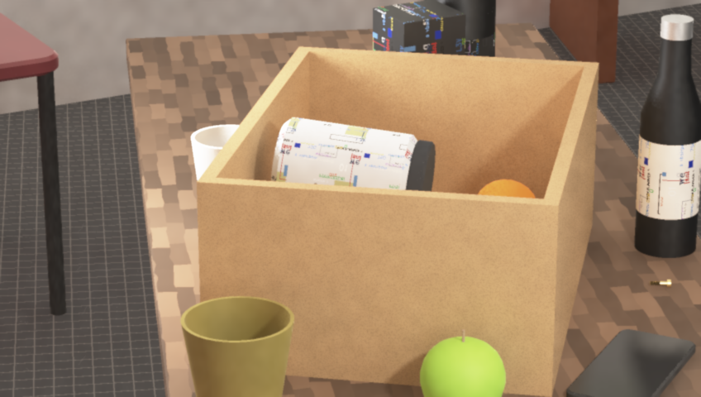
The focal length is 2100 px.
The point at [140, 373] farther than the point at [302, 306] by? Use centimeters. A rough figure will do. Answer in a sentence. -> With the point at [302, 306] set to zero depth, the point at [140, 373] sits at 162 cm.
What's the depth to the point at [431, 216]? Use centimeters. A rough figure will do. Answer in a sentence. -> Looking through the camera, the point at [431, 216] is about 171 cm away.
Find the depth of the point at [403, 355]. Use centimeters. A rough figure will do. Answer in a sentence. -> The range from the camera to the point at [403, 355] is 176 cm.
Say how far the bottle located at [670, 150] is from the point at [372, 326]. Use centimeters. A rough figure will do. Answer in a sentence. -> A straight line from the bottle located at [670, 150] to the point at [372, 326] would be 40 cm long.
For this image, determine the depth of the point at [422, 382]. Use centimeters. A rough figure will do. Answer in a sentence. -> Relative to the camera, the point at [422, 382] sits at a depth of 170 cm.
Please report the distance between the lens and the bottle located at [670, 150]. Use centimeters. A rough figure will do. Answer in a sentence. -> The bottle located at [670, 150] lies at roughly 199 cm from the camera.
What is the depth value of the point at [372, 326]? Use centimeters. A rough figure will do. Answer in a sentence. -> In camera coordinates, the point at [372, 326] has a depth of 176 cm.
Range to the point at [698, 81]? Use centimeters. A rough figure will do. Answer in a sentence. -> Seen from the camera, the point at [698, 81] lies at a depth of 484 cm.
